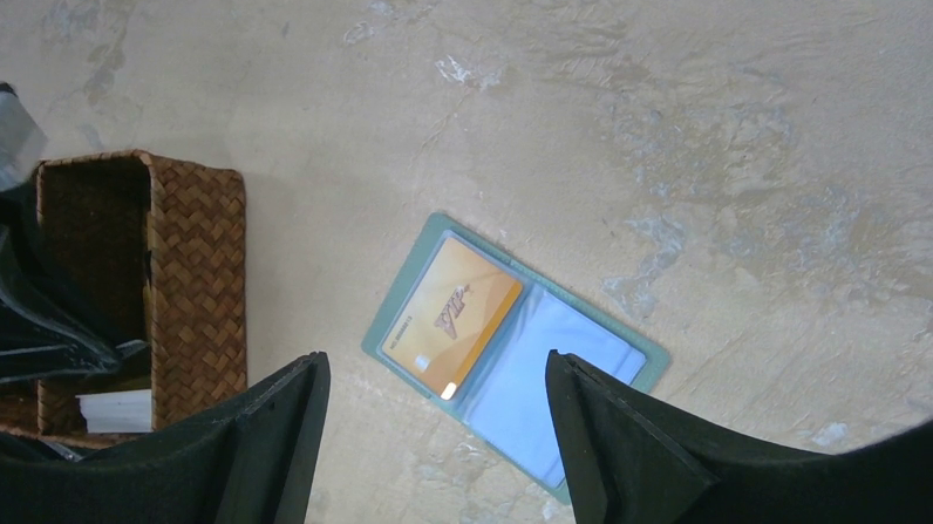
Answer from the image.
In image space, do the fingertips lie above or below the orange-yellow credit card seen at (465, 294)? In the frame, the fingertips are below the orange-yellow credit card seen at (465, 294).
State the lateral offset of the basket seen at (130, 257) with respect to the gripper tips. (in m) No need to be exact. About 0.25 m left.
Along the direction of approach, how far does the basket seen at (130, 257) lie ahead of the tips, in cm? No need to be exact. 22 cm in the pointing direction.
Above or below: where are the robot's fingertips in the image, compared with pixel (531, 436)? The robot's fingertips appear above pixel (531, 436) in the image.
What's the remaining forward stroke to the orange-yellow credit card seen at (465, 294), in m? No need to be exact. About 0.13 m along the axis.
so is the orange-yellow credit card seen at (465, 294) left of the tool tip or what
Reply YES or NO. NO.
